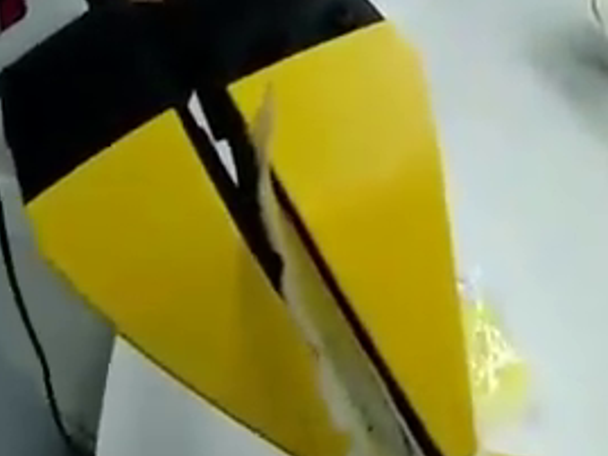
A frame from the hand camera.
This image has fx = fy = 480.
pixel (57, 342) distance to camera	350mm.
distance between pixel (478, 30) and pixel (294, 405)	829mm.
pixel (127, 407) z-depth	340mm.
